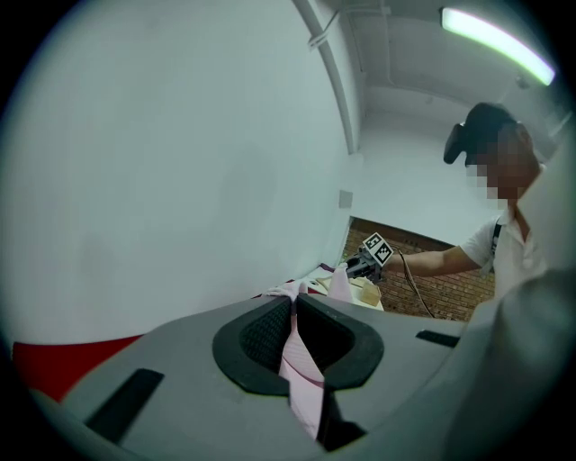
depth at the spot at pixel column 296, row 276 ... 95.6 cm.
the spot at pixel column 197, row 292 depth value ... 31.2 cm.
the spot at pixel column 211, row 150 distance to camera ... 25.7 cm.
